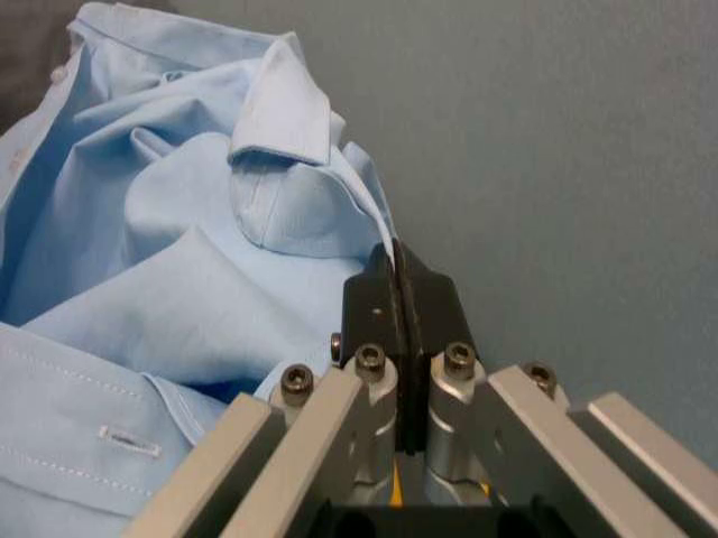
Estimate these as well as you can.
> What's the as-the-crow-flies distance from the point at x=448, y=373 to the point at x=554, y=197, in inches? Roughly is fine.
12 inches
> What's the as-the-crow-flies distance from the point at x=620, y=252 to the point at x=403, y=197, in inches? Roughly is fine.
9 inches
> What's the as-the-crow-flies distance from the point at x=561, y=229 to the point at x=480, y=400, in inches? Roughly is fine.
12 inches
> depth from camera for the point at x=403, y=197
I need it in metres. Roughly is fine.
0.43 metres
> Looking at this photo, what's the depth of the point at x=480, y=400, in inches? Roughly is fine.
3 inches
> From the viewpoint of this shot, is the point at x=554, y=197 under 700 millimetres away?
Yes
